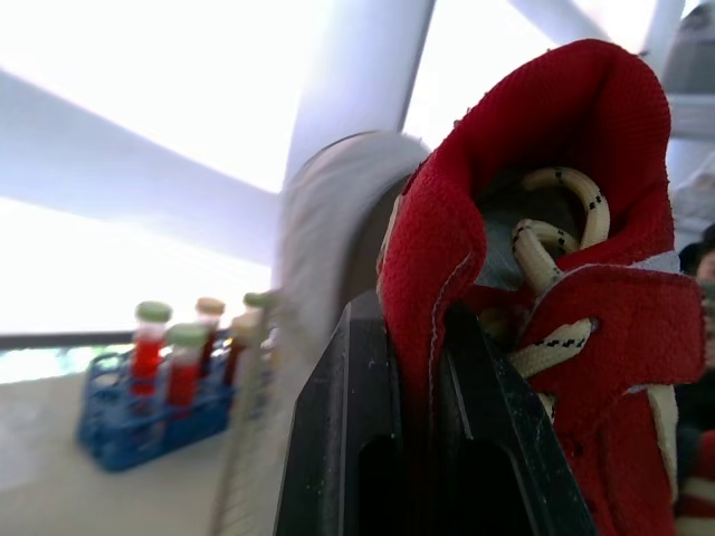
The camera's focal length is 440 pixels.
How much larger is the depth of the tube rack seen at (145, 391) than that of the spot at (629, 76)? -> Something like 36.5 centimetres.
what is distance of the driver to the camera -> I'd need a view that shows the driver, and this one doesn't.
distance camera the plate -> I don't see any plate in this image.
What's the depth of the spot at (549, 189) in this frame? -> Approximately 9.9 centimetres.
